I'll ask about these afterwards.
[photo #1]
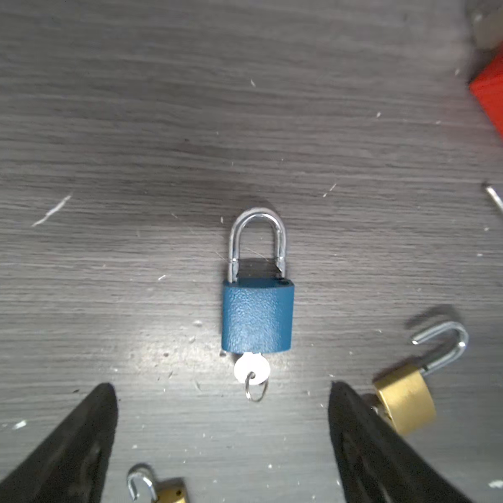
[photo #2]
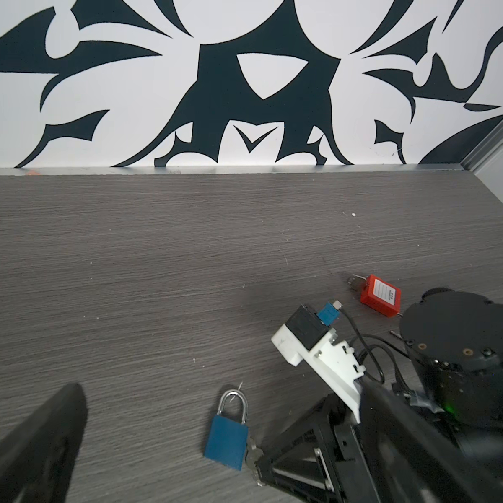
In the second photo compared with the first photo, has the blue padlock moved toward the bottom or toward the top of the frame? Toward the bottom.
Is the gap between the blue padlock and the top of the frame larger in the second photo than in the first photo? Yes.
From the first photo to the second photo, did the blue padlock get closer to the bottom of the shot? Yes.
